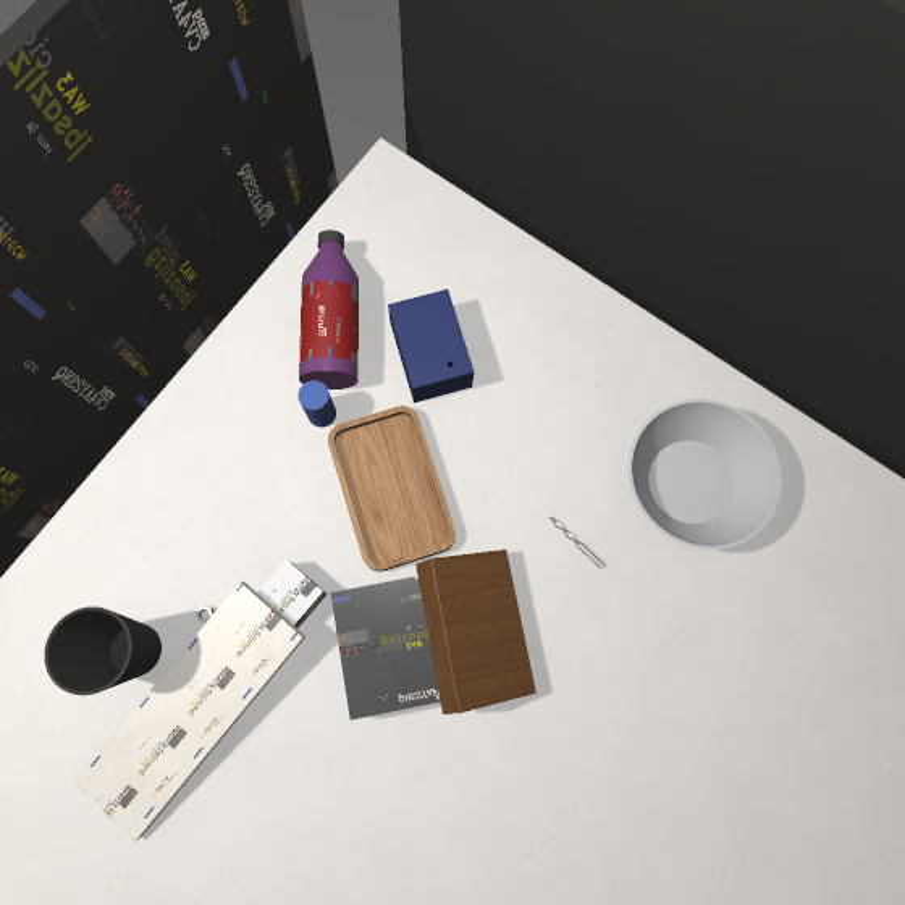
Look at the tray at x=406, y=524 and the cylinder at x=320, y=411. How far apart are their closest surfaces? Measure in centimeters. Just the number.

1.0

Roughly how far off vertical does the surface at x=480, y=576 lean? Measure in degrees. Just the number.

59

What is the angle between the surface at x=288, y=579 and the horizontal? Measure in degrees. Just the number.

0

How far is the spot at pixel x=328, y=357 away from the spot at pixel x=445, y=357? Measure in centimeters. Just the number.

12.4

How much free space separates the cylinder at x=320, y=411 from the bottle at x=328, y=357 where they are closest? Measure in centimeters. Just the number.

1.2

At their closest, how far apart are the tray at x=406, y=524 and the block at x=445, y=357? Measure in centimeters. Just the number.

1.1

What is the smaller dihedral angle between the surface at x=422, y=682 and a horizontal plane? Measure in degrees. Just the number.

0

